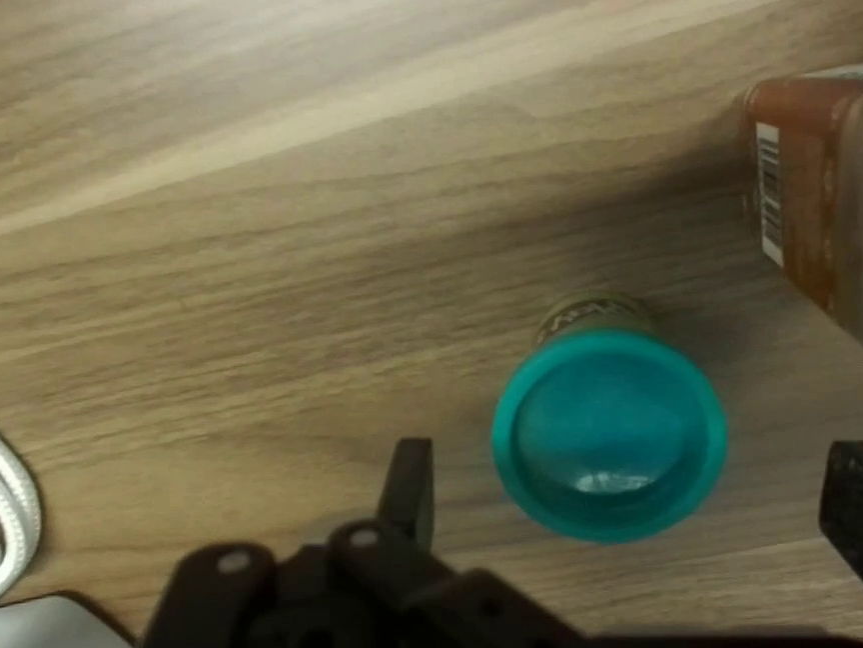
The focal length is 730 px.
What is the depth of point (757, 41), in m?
0.175
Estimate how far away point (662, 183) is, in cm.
18.9
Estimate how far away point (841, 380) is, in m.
0.205
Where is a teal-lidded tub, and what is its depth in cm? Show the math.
Location: (609, 434)
Edges: (529, 356), (687, 517)
Apparent size = sqrt((687 - 529)^2 + (517 - 356)^2) = 226 px
Real size ≈ 5.1 cm
Depth = focal length * real size / apparent size = 730 * 5.1 / 226 = 16.5 cm
